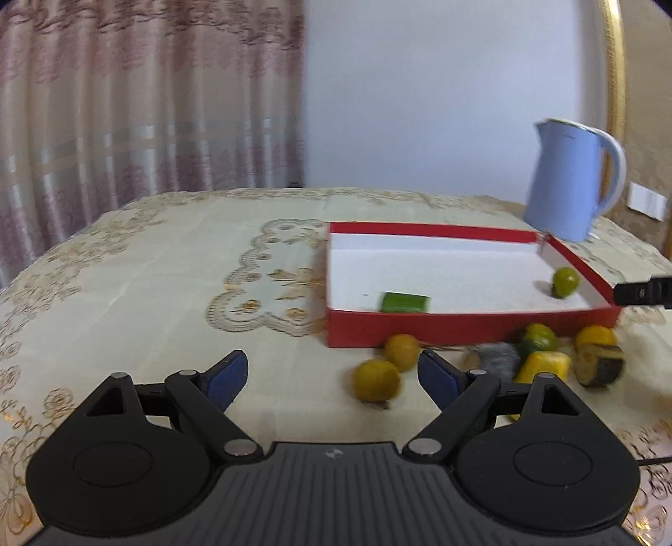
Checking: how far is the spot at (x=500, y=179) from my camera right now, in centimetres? 110.4 centimetres
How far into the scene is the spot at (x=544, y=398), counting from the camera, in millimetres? 78 millimetres
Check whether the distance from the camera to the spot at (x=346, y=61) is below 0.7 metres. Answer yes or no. no
